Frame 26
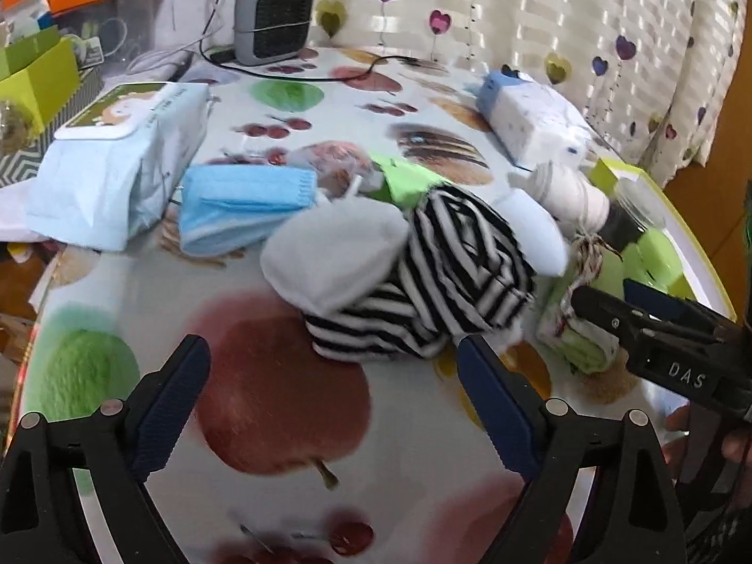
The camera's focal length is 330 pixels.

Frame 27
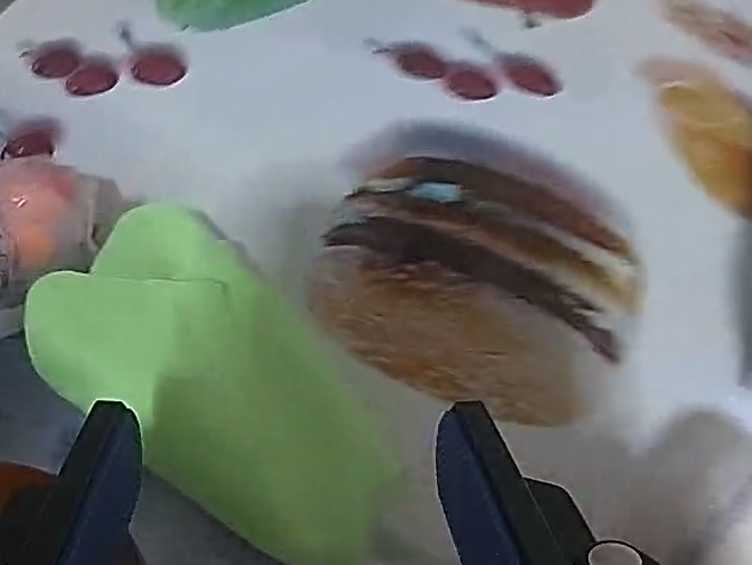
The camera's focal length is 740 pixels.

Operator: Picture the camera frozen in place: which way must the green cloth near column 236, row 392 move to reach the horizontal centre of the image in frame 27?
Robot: Right
